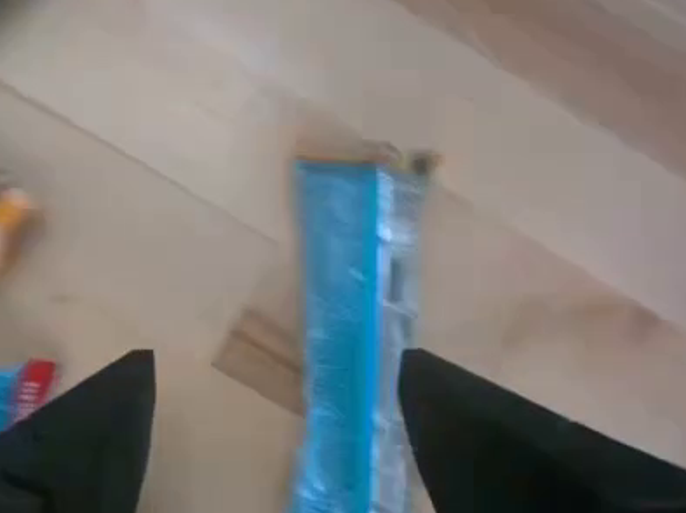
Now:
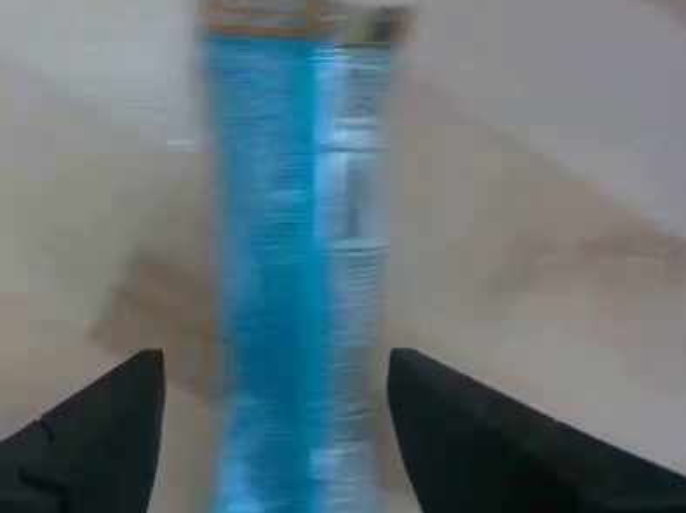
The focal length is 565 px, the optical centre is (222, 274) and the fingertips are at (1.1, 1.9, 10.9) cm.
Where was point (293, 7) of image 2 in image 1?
[359, 148]
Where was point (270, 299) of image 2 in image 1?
[341, 345]
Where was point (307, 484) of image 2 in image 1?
[364, 471]
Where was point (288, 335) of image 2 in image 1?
[351, 366]
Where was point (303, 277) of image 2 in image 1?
[364, 330]
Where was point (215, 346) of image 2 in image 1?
[300, 376]
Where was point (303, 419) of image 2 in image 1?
[363, 426]
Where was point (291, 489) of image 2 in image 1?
[352, 474]
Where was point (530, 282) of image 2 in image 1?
[528, 337]
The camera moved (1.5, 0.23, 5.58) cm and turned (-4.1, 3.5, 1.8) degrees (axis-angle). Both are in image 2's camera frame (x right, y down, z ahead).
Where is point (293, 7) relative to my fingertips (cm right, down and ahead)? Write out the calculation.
Match in image 1: (359, 148)
Lens distortion: small
Corrected for the turn = (359, 148) rotated by (4.1, -3.5, -1.8) degrees = (321, 103)
Disparity in y = 103 - 7 = 96 px
Pixels from centre = 103 - 274 = -171 px
Depth = (focal length × move down - pixels from centre × move ahead) / disparity = (565 × 0.23 - (-171) × 5.58) / 96 = (129.95 - (-954.18)) / 96 = 1084.13 / 96 = 11.3 cm
Right of the camera = (x - centre x) × depth / focal length = (293 - 222) × 11.3 / 565 = 1.4 cm
Down from the camera = (y - centre y) × depth / focal length = (7 - 274) × 11.3 / 565 = -5.3 cm
From the fingertips = (right, down, depth) - fingertips = (1.4, -5.3, 11.3) - (1.1, 1.9, 10.9) = (0.3, -7.2, 0.4) cm
If I closed now, would that point be between the fingertips? no
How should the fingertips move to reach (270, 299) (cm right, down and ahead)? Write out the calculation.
Match in image 1: (341, 345)
Lens distortion: small
Corrected for the turn = (341, 345) rotated by (4.1, -3.5, -1.8) degrees = (306, 301)
Disparity in x = 306 - 270 = 36 px
Pixels from centre = 306 - 222 = 84 px
Depth = (focal length × move right - pixels from centre × move ahead) / disparity = (565 × 1.5 - 84 × 5.58) / 36 = (847.5 - 468.72) / 36 = 378.78 / 36 = 10.5 cm
Right of the camera = (x - centre x) × depth / focal length = (270 - 222) × 10.5 / 565 = 0.9 cm
Down from the camera = (y - centre y) × depth / focal length = (299 - 274) × 10.5 / 565 = 0.5 cm
From the fingertips = (right, down, depth) - fingertips = (0.9, 0.5, 10.5) - (1.1, 1.9, 10.9) = (-0.2, -1.4, -0.4) cm
If I closed now, would that point be between the fingertips? maybe
